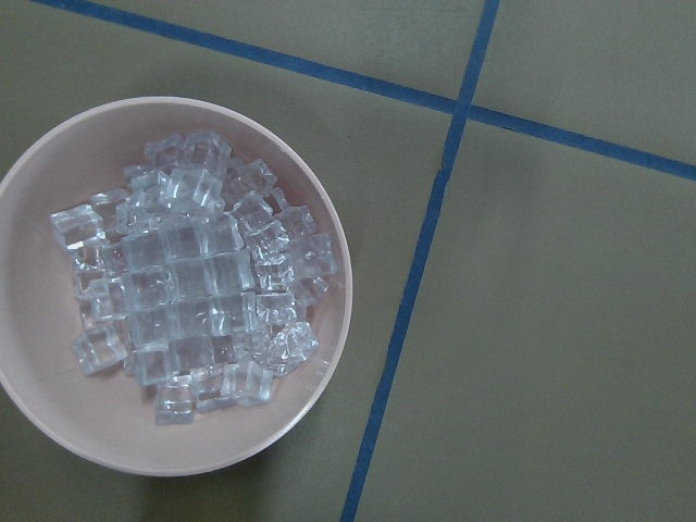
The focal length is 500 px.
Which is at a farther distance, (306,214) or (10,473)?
(10,473)

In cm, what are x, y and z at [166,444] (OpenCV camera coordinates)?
(-10.7, 10.8, 29.4)

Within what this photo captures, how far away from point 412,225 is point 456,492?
19.7 cm

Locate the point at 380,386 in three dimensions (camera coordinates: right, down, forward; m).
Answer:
(0.022, 0.092, 0.363)

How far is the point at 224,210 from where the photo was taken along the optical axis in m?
0.30

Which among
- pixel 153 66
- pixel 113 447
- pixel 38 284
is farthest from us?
pixel 153 66

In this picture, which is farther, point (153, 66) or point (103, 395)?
point (153, 66)

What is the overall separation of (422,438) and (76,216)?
276mm

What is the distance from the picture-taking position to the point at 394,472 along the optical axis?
36.6 centimetres

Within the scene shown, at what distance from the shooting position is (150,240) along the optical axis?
11.72 inches

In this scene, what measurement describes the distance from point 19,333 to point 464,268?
0.28 metres

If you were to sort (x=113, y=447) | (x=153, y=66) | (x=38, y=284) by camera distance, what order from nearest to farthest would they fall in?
(x=113, y=447), (x=38, y=284), (x=153, y=66)

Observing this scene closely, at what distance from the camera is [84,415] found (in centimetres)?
29.5

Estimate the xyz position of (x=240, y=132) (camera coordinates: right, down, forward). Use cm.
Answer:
(-6.0, -7.0, 27.6)

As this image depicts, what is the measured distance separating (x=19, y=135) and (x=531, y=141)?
1.193ft

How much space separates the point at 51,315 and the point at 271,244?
14.4cm

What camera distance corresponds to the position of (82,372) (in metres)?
0.31

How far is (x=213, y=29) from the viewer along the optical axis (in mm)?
353

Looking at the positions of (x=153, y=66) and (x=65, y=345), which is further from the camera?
(x=153, y=66)

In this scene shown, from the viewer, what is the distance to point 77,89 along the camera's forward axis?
355mm

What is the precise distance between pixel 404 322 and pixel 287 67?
198mm

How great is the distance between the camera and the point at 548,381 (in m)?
0.36

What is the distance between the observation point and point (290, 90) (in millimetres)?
354
